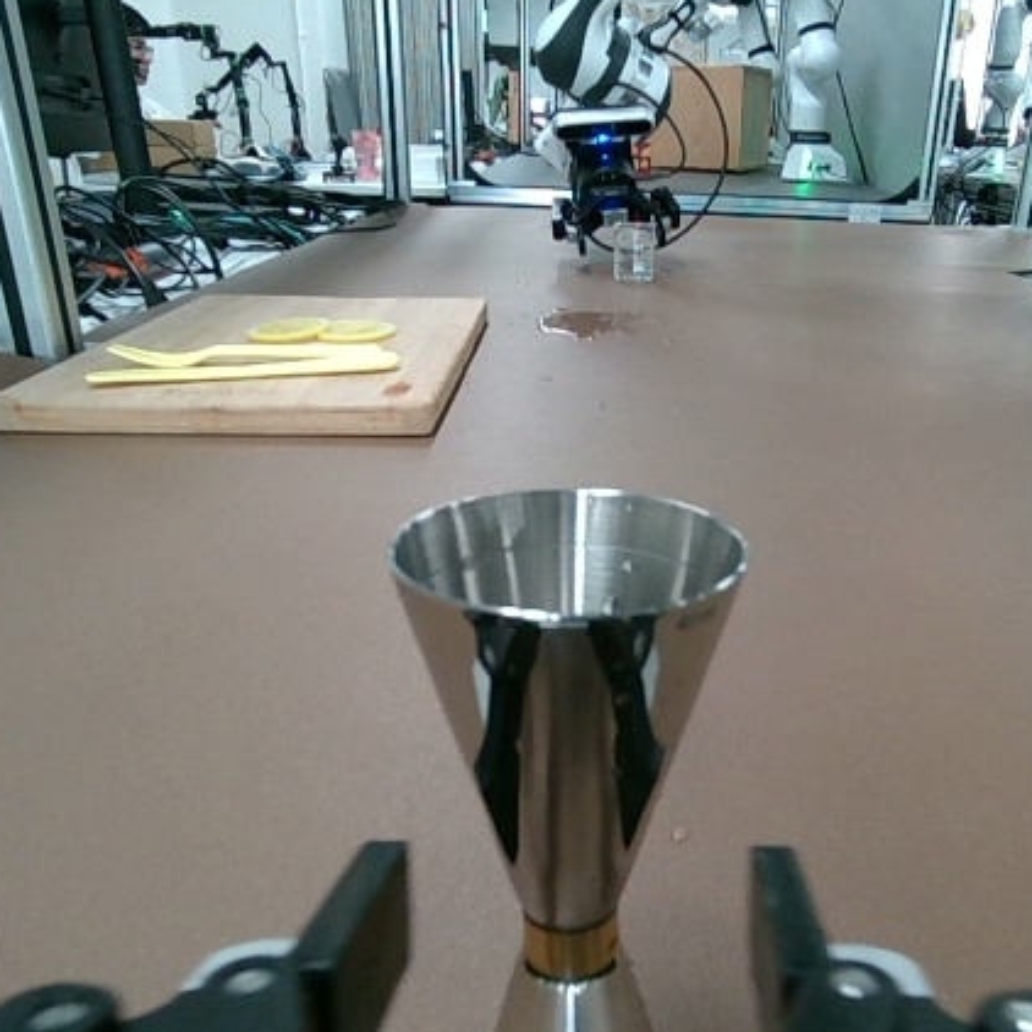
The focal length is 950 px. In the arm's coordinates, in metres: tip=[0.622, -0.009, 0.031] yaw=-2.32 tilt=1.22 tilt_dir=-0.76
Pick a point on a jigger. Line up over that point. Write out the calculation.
Jigger: at (571, 766)
Spot straight below the gripper: (579, 886)
Offset right in the picture ≈ 0.002 m
Offset up in the picture ≈ -0.028 m (measured in the arm's xy plane; from this camera angle, the point appears above the landing spot)
Picture right, in the arm's axes = (cos(yaw), sin(yaw)) = (cos(-2.32), sin(-2.32)) = (-0.681, -0.732)
Picture up, in the arm's axes = (-sin(yaw), cos(yaw)) = (0.732, -0.681)
Move = offset right · picture right + offset up · picture up = 0.002 · (-0.681, -0.732) + (-0.028) · (0.732, -0.681) = (-0.022, 0.018) m
Goal = tip + move = (0.622, -0.009) + (-0.022, 0.018) = (0.600, 0.009) m
Distance to move = √((-0.022)² + 0.018²) = 0.028 m
Already lined up (within 0.02 m)? 0.028 ≥ 0.02, so no
